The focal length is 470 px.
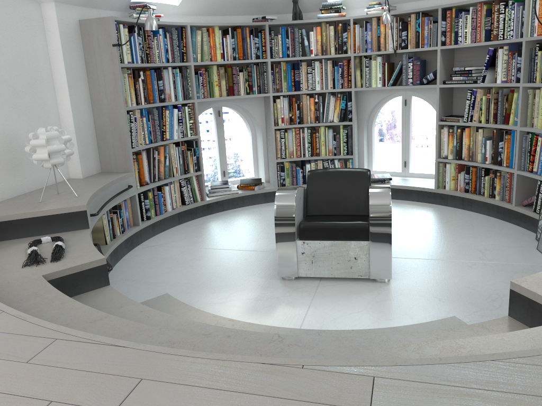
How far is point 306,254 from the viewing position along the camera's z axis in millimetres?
3384

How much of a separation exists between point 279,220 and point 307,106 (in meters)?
2.46

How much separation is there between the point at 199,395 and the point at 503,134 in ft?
13.4

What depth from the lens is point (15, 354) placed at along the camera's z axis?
4.75ft

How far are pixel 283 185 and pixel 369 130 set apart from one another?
4.23ft

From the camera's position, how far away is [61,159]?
336 cm

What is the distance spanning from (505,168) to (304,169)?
2.19 meters

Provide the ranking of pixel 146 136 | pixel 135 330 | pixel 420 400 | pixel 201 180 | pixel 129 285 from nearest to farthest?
pixel 420 400 < pixel 135 330 < pixel 129 285 < pixel 146 136 < pixel 201 180

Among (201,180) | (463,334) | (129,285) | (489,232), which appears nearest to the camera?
(463,334)

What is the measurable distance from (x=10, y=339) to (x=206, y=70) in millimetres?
3992

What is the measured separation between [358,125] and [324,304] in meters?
3.14

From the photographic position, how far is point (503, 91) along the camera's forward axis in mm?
4339

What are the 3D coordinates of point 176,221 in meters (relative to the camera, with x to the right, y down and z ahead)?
(-0.99, 0.34, 4.93)

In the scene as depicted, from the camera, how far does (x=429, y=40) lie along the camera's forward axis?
4.80 metres

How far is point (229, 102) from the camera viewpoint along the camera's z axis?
555cm

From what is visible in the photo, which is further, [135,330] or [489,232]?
[489,232]

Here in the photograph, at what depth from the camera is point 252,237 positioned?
446 cm

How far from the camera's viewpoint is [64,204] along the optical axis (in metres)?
3.28

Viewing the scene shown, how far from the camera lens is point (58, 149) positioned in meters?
3.30

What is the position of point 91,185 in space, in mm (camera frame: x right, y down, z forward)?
(-1473, -30, 3857)

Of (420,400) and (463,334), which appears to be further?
(463,334)

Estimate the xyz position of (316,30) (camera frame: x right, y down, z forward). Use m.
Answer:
(0.51, -1.77, 5.26)

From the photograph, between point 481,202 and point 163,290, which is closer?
point 163,290
